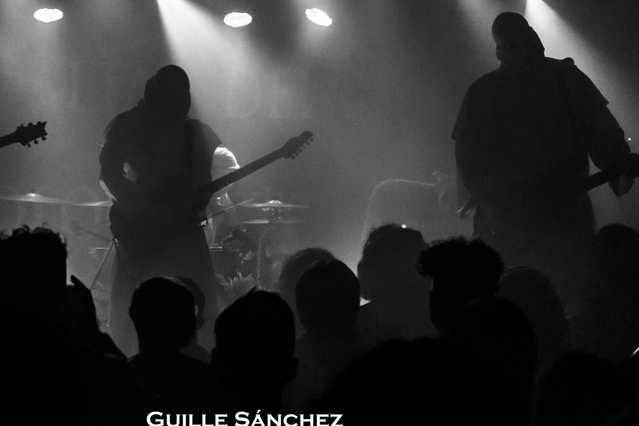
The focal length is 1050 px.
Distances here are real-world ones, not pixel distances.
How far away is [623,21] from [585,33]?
48 cm

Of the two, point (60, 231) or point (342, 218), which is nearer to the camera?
point (60, 231)

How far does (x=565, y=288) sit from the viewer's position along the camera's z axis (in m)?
5.78

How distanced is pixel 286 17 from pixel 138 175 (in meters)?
6.63

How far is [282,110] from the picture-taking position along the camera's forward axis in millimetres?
13051

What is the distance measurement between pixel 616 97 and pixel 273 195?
3.62m

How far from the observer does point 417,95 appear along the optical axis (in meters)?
12.6

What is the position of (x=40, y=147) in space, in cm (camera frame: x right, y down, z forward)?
(-341, -80, 1269)

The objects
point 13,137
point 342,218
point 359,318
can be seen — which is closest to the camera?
point 359,318

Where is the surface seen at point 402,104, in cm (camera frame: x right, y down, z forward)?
(100, -131, 1277)

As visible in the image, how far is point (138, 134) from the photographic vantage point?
6176 millimetres

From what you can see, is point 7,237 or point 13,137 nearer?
point 7,237

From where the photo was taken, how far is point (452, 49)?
1210 centimetres

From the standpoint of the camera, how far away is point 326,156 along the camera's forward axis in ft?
43.3

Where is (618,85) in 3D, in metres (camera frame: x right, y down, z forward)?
(2.89, -1.24, 10.44)

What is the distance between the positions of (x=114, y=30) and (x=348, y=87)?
2.93 meters

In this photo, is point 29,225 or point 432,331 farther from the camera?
point 29,225

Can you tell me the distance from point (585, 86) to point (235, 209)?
14.0ft

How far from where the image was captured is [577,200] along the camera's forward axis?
234 inches

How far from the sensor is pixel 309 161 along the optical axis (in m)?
13.3

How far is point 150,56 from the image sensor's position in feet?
40.9

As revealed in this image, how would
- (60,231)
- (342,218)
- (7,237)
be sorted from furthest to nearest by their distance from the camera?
(342,218) > (60,231) > (7,237)

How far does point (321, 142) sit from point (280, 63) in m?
1.13
